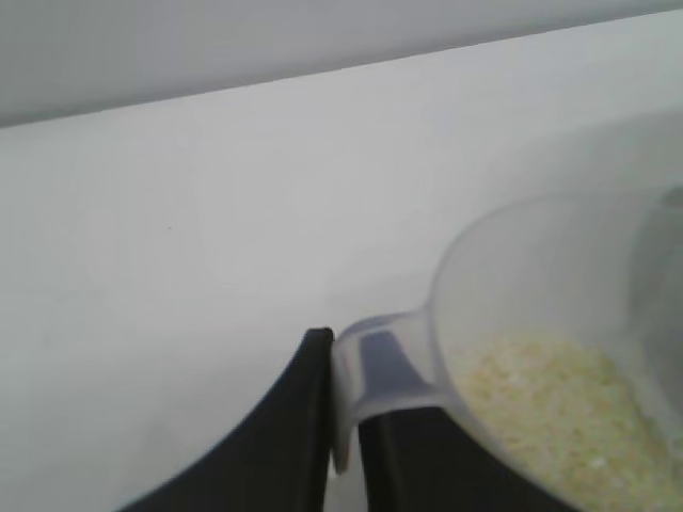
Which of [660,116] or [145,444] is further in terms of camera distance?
[660,116]

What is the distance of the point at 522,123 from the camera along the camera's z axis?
0.294 metres

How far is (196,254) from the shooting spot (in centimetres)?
22.2

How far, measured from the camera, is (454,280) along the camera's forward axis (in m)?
0.210

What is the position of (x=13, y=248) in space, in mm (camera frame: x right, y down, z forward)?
(-137, 3, 227)

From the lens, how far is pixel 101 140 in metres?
0.287

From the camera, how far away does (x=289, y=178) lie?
26.0 cm

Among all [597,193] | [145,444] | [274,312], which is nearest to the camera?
[145,444]

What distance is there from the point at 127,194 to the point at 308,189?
83 millimetres

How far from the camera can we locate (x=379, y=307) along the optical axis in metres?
0.200

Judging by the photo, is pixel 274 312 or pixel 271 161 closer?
pixel 274 312

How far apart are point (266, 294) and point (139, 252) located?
0.194 ft

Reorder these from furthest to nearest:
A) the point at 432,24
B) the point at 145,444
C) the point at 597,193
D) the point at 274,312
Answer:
the point at 432,24, the point at 597,193, the point at 274,312, the point at 145,444

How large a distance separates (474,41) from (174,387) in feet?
1.044

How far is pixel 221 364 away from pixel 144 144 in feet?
0.486

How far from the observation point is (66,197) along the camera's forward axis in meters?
0.251

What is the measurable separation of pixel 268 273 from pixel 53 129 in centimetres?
16.6

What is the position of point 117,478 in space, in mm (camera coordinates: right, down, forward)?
(-65, 66, 156)

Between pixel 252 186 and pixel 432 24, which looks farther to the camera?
pixel 432 24

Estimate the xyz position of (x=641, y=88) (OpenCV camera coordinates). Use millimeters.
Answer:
(169, -89, 321)

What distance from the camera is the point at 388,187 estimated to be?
254 mm

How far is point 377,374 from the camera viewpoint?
0.317 feet

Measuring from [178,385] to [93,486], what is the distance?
3.6cm
